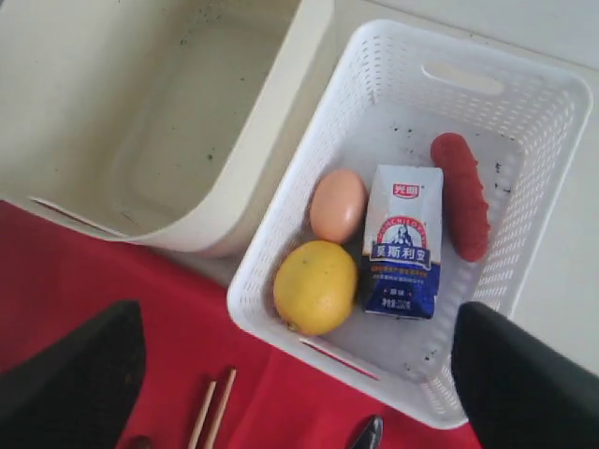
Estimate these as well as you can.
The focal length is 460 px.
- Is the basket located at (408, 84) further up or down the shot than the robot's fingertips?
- Up.
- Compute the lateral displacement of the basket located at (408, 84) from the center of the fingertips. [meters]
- Right by 0.084 meters.
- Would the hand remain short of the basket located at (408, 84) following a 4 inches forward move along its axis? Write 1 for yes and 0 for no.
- 1
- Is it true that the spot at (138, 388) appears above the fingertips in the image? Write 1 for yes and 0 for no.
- 0.
